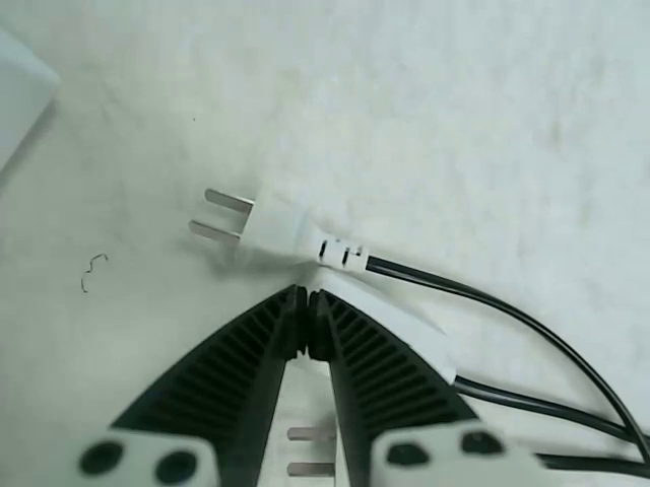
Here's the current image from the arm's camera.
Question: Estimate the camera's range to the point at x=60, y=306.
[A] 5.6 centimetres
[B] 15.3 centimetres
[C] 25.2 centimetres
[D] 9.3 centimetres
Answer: B

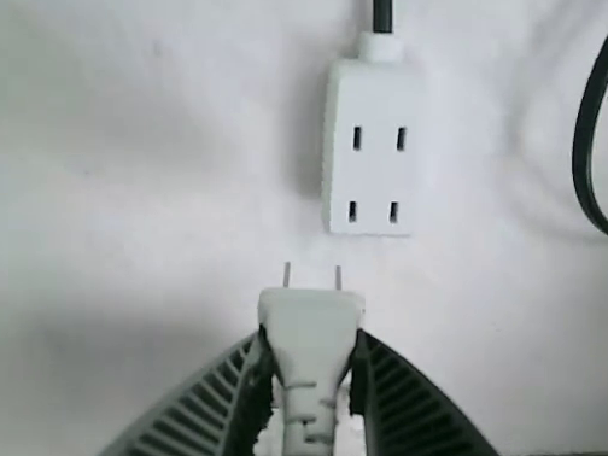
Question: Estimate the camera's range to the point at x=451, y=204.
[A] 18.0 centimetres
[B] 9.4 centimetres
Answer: A

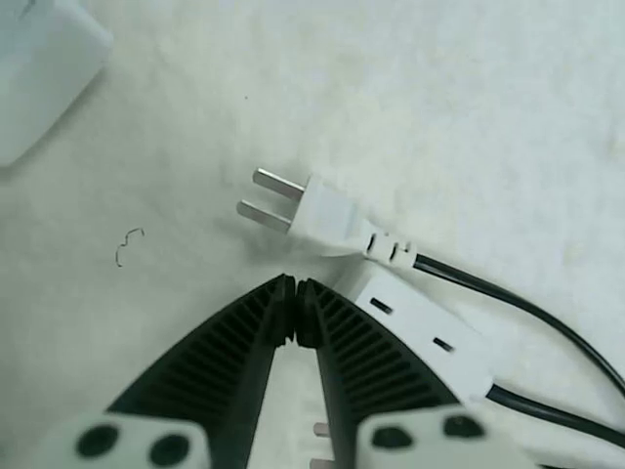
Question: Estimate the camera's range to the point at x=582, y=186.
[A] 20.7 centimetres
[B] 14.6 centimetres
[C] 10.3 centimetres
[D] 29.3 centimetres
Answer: B

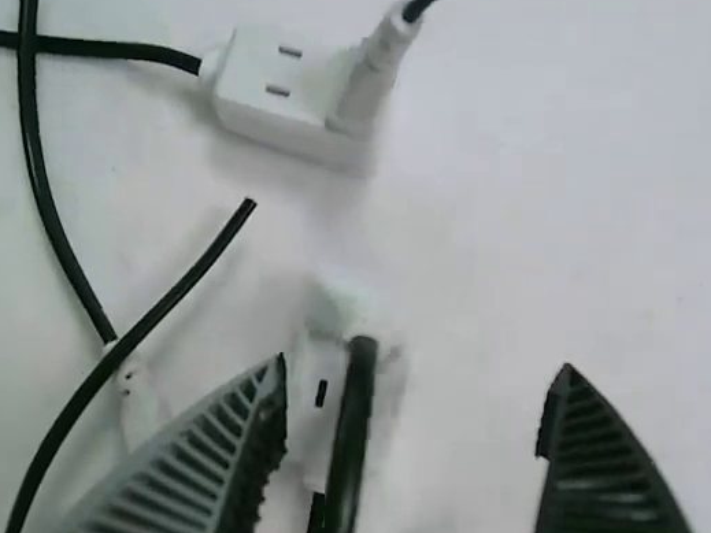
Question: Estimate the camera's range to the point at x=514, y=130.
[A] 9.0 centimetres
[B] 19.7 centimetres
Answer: B

